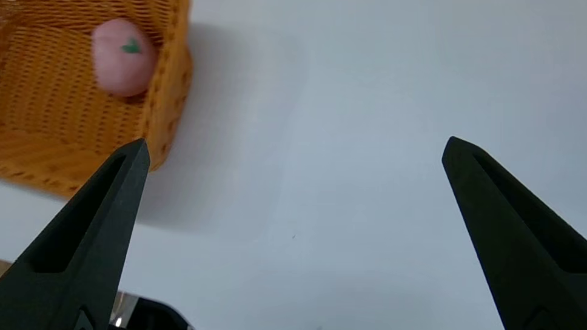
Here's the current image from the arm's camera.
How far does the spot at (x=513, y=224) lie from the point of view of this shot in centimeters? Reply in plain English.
Roughly 9.8 cm.
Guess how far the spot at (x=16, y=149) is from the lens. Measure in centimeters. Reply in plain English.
Roughly 29.9 cm from the viewpoint.
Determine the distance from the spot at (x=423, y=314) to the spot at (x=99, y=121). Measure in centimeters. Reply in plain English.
My estimate is 33.3 cm.
